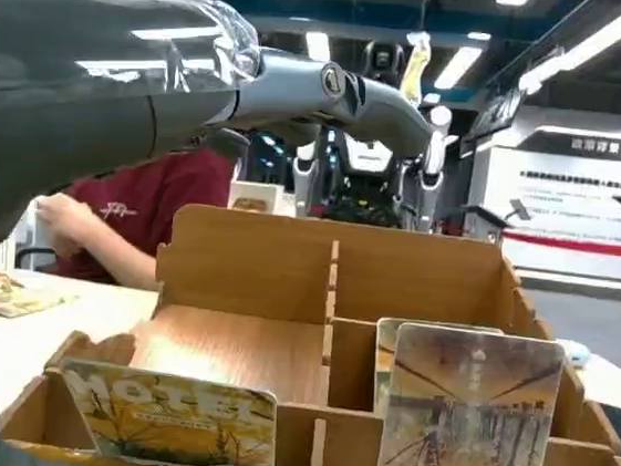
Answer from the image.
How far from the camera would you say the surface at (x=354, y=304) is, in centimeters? 26.3 cm
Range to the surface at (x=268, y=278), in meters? 0.270 m
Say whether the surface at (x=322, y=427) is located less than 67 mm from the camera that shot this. no
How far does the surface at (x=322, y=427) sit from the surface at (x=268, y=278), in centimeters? 14.7 cm
